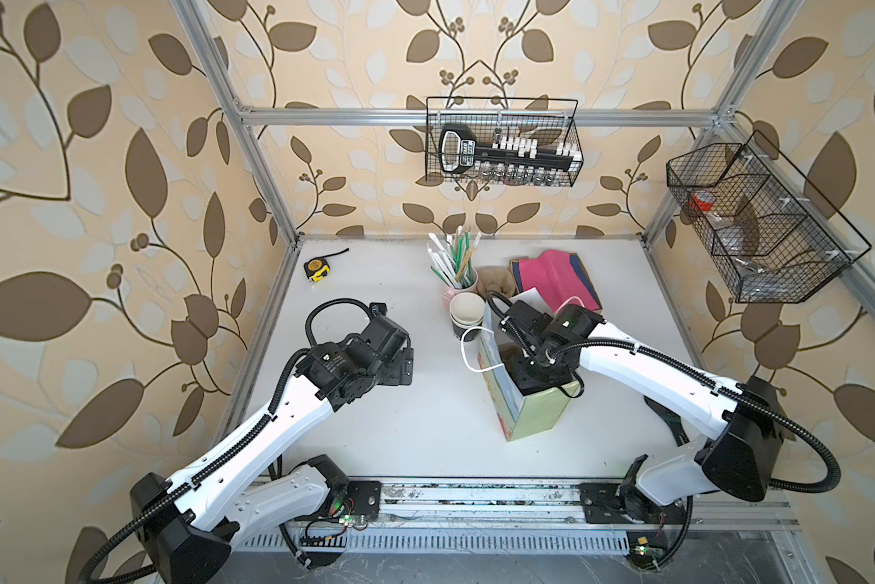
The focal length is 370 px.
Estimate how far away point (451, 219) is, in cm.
121.1
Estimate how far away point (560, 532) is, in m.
0.724
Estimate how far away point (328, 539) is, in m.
0.739
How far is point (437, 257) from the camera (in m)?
0.900
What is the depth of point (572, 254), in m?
1.101
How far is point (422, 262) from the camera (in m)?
0.919
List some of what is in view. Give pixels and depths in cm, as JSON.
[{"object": "side black wire basket", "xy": [742, 210], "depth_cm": 82.5}, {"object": "aluminium base rail", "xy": [428, 515], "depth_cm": 74.3}, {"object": "yellow black tape measure", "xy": [317, 269], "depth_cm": 111.0}]
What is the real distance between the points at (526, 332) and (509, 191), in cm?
62.5
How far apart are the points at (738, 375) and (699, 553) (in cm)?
39.1
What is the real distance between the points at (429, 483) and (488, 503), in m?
0.128
